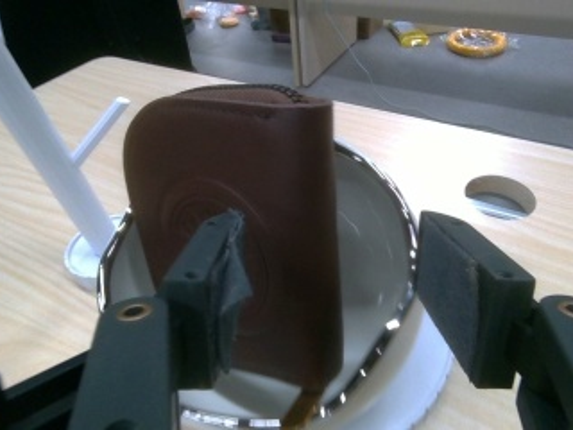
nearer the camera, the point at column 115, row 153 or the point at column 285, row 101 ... point at column 285, row 101
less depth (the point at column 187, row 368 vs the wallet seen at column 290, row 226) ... point at column 187, row 368
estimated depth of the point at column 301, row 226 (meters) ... 0.096
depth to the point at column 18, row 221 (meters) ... 0.322
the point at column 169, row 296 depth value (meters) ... 0.067
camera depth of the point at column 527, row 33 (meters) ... 1.228
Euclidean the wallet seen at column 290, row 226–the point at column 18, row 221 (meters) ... 0.316
